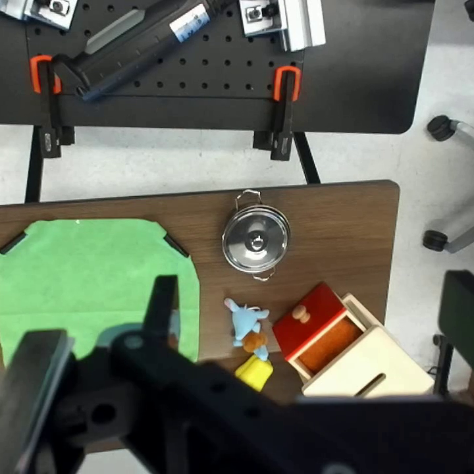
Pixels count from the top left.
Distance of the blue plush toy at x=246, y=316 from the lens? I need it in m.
0.721 meters
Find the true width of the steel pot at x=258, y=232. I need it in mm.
93 millimeters
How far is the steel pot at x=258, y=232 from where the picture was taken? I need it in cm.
66.9 centimeters
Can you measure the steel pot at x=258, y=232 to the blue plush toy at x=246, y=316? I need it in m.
0.136 meters
